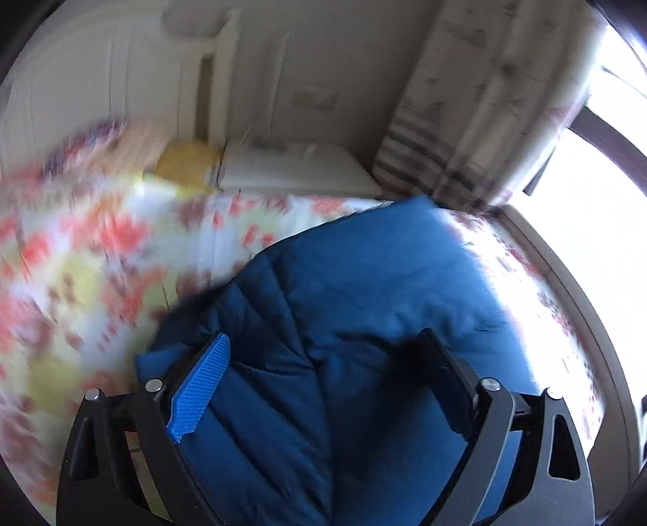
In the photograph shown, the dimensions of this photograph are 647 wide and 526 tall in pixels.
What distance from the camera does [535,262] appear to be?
461mm

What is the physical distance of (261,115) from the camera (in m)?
0.815

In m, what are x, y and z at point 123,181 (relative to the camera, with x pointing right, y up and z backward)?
(-0.284, 0.120, -0.252)

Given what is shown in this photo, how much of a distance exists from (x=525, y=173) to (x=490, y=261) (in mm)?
285

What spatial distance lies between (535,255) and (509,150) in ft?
0.869

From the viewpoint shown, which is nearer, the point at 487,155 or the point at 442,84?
the point at 487,155

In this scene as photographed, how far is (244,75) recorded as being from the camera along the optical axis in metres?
0.675

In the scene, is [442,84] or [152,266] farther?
[442,84]

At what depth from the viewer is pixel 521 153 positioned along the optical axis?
0.403 m

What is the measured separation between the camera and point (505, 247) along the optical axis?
468mm

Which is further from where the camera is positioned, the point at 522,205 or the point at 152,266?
the point at 522,205

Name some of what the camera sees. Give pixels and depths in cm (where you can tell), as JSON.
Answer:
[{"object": "white cabinet", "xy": [295, 165], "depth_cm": 76.9}, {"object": "blue quilted puffer jacket", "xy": [364, 291]}, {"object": "bright window", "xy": [598, 194]}, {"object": "yellow pillow", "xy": [185, 161], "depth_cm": 65.7}, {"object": "patterned curtain", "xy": [476, 104], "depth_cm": 53.1}, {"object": "floral sheet", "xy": [93, 251]}]

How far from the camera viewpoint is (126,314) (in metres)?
0.173

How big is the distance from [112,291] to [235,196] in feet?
0.701

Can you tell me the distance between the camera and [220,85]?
2.163ft

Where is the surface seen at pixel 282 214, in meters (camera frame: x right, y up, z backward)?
(-0.056, 0.070, -0.328)

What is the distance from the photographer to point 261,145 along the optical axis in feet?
2.743

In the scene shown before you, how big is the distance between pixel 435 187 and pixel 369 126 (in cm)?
46.3
